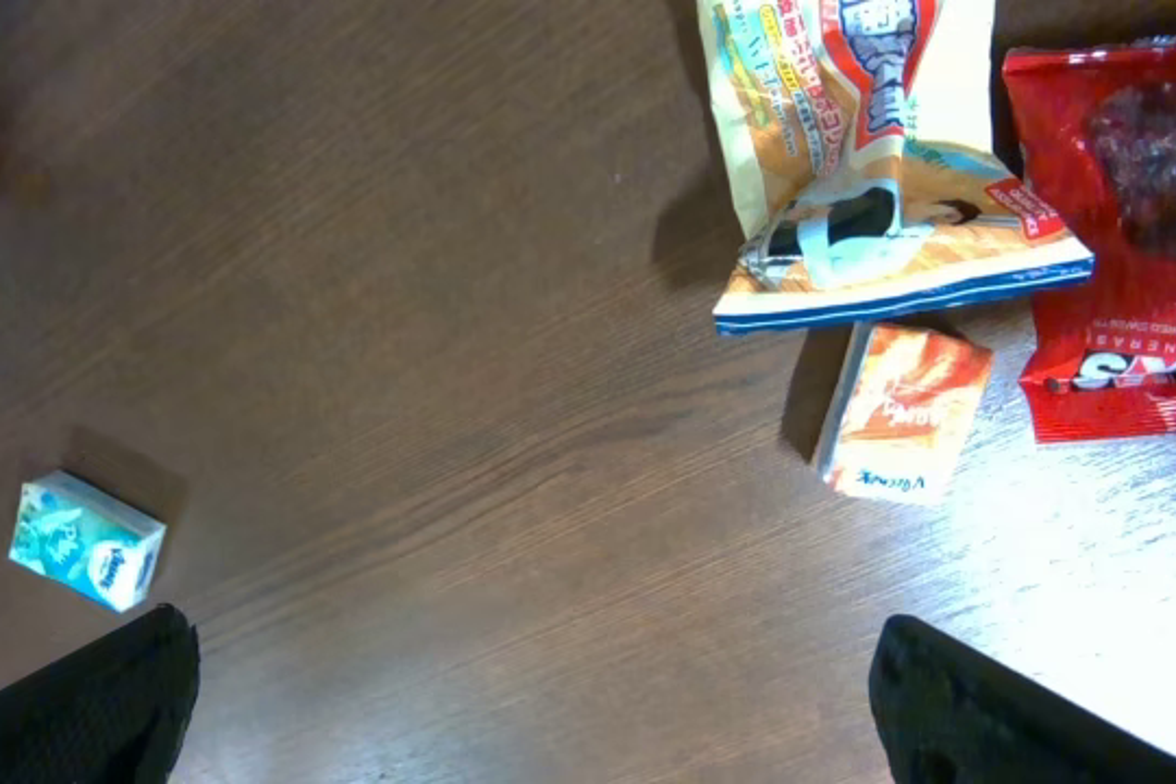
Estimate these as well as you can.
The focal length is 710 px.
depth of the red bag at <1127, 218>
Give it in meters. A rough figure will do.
0.27 meters
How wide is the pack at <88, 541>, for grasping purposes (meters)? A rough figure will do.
0.06 meters
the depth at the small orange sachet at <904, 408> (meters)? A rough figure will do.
0.30 meters
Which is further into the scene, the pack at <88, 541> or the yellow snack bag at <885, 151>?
the pack
